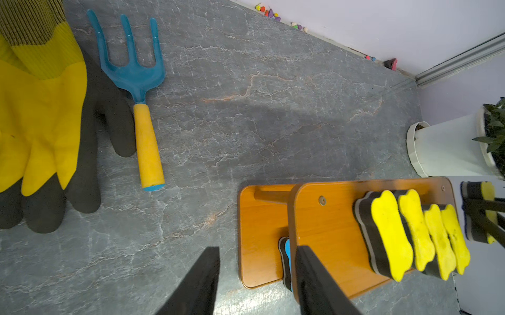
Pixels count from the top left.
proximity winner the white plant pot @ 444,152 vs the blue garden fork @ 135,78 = blue garden fork
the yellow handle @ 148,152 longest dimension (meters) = 0.10
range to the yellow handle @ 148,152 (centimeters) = 21
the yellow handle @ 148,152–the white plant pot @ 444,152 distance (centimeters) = 64
